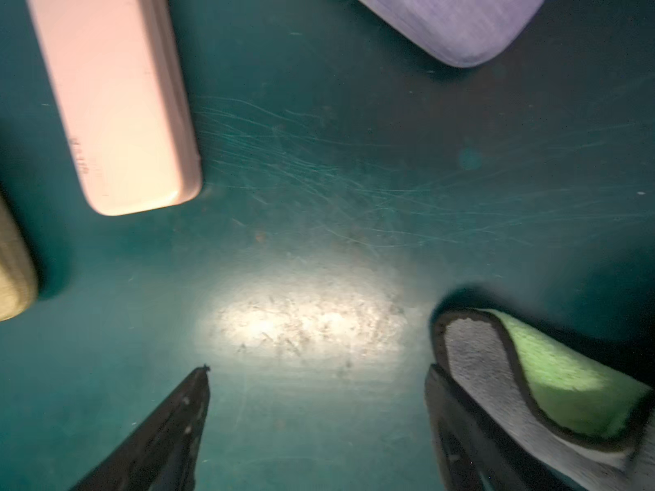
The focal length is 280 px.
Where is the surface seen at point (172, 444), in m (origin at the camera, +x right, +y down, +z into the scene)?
(-0.041, 0.049, 0.070)

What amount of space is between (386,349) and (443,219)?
0.093 m

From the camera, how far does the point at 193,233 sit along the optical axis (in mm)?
197

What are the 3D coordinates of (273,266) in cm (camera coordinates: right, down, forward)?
(-3.9, 1.4, 19.5)

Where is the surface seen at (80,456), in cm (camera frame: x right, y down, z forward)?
(-23.8, 18.8, 25.1)

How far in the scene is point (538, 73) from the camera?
0.523 feet

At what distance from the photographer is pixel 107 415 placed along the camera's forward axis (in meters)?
0.237

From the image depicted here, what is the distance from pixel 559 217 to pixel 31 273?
0.381 metres

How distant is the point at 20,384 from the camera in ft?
0.793

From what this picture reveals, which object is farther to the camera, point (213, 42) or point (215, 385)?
point (215, 385)

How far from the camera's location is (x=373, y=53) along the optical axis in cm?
16.4

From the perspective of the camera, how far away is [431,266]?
0.185 meters

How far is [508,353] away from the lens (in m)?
0.166

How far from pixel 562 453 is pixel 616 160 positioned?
6.06 inches

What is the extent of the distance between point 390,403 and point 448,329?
72 millimetres

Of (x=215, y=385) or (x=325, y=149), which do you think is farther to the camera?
(x=215, y=385)

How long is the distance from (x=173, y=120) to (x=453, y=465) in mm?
199

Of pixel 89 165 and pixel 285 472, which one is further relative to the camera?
pixel 285 472

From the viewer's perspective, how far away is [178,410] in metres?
0.072

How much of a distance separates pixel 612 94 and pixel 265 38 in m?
0.198

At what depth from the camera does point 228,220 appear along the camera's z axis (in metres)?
0.192
